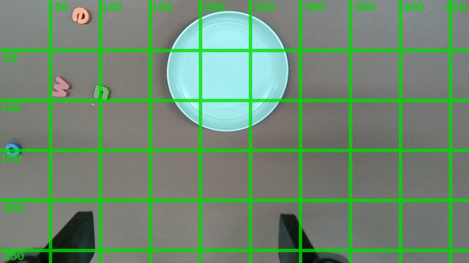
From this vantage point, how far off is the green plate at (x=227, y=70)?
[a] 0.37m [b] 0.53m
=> [b]
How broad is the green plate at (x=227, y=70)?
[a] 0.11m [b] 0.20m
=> [b]
